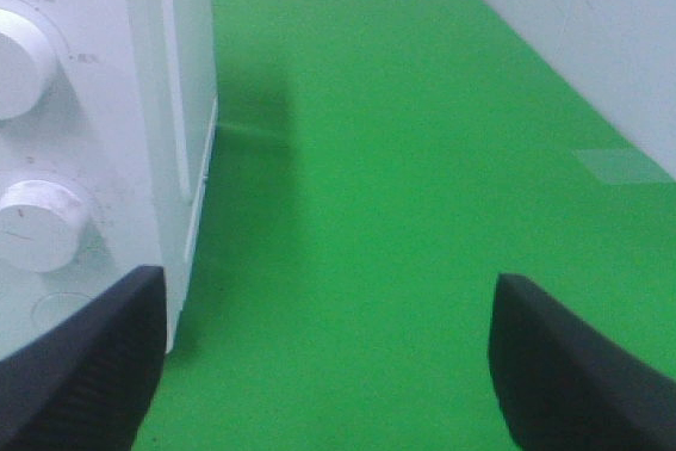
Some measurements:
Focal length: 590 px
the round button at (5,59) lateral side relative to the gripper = Left.
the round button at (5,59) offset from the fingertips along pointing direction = 11 centimeters.
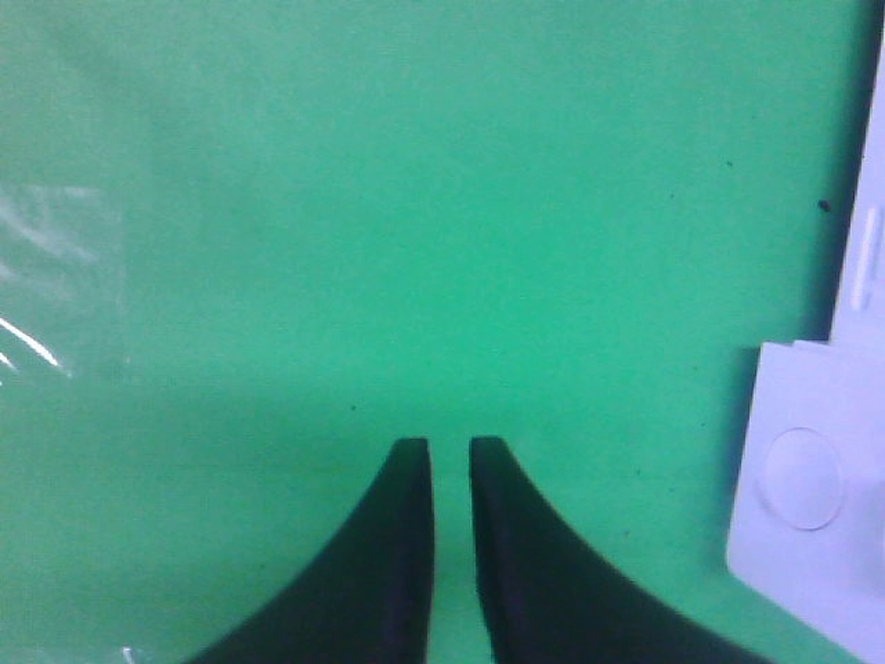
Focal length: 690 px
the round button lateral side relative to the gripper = Right.
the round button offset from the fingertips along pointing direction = 9 centimeters.
